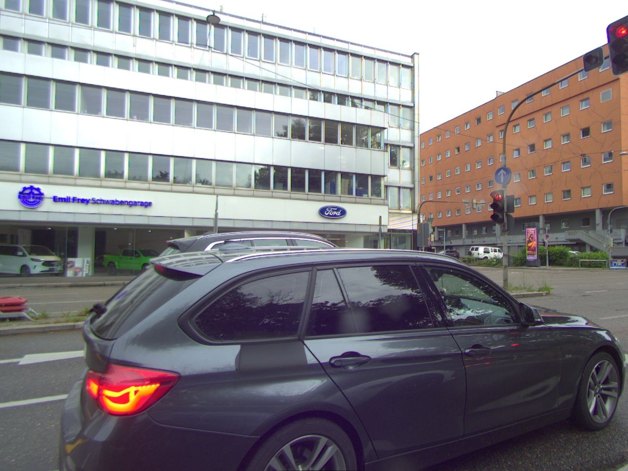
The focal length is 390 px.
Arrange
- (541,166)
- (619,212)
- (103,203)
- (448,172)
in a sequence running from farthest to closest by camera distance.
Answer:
(448,172)
(541,166)
(619,212)
(103,203)

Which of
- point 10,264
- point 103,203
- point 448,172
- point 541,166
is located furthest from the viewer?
point 448,172

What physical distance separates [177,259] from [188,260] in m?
0.06

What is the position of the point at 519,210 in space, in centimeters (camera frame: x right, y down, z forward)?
(3340, -396, 6201)

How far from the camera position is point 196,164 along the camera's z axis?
84.3ft

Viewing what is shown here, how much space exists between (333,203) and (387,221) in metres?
4.64

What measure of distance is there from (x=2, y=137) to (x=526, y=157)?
64.8 metres

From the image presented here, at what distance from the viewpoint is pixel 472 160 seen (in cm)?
7205

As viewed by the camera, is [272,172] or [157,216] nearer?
[157,216]

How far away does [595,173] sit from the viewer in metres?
50.9

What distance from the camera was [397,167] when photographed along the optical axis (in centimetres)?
3384

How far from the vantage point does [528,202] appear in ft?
198

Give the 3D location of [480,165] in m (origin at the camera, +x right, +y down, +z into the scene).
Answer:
(30.51, -12.37, 70.11)

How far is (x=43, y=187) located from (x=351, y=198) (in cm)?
1860

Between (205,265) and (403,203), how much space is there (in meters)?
34.5

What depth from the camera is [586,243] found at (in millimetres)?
50054

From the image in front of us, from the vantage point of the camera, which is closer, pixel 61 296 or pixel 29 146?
pixel 61 296

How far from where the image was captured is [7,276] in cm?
1994

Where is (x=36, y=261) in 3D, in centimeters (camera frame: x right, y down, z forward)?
(-1643, 147, 2329)

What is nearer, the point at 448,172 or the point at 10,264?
the point at 10,264

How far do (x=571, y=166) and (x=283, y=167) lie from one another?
154ft

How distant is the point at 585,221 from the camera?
5524 centimetres

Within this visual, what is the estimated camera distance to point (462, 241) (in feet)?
243
